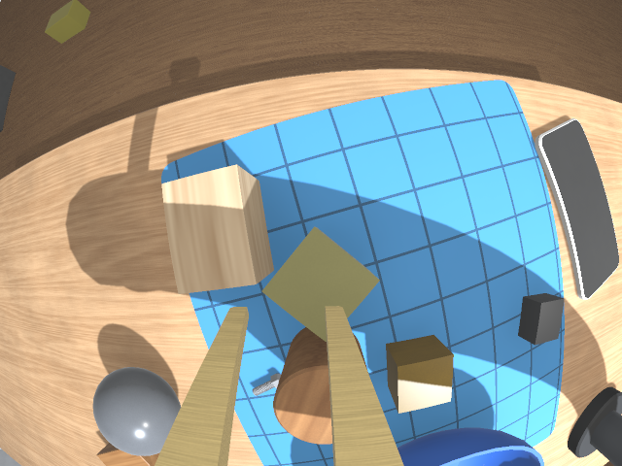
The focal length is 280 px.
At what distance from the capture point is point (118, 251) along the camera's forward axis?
0.179 metres

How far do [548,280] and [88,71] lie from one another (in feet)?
6.666

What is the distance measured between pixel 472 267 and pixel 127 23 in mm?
1970

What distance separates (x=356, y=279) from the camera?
130mm

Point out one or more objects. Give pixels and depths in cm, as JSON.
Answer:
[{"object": "ball", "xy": [135, 410], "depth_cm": 12.4}, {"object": "cylinder", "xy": [306, 389], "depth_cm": 11.0}, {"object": "block", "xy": [320, 282], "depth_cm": 13.1}, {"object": "bolt", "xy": [267, 384], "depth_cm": 16.6}, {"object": "phone", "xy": [580, 204], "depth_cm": 15.1}]

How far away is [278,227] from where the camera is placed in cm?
17.1

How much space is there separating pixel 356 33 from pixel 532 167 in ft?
4.002

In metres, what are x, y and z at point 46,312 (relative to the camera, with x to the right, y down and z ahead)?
(-0.262, 0.078, 0.186)

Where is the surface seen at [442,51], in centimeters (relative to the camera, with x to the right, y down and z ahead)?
(60.6, -83.4, 102.1)

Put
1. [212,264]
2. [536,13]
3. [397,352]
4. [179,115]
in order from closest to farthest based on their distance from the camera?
[212,264]
[397,352]
[179,115]
[536,13]

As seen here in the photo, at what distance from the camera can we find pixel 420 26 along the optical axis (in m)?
1.024

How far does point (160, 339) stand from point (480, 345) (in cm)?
23.1

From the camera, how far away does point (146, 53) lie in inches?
43.03

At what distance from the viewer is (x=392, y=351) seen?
0.509 feet

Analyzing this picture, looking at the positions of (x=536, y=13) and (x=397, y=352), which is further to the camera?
(x=536, y=13)

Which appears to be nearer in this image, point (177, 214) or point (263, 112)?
point (177, 214)

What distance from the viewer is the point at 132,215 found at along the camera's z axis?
17.8 centimetres

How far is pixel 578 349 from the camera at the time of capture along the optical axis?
161 millimetres
